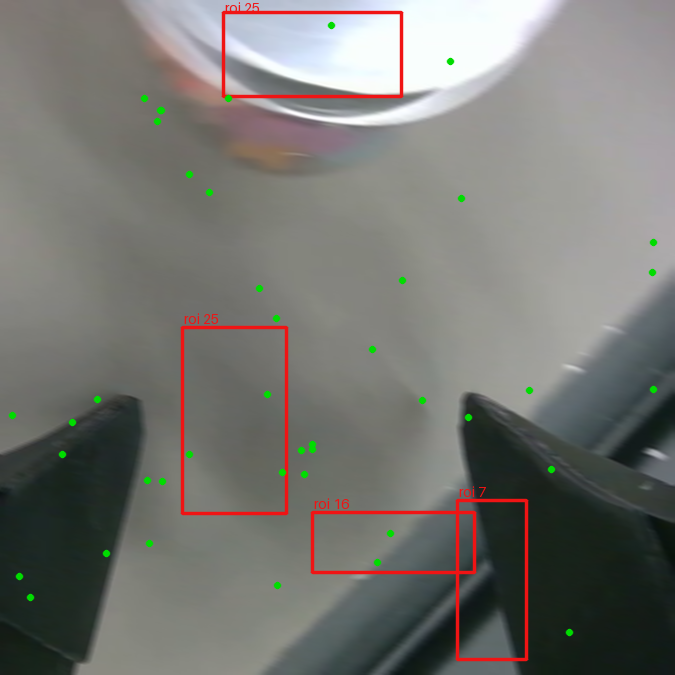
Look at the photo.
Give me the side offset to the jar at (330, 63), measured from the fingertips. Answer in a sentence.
The lateral shift required before the jaws line up with the jar at (330, 63) is 0.5 cm to the right.
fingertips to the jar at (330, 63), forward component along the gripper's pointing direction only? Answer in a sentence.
The remaining forward travel before the fingers are even with the jar at (330, 63) is 0.9 cm.
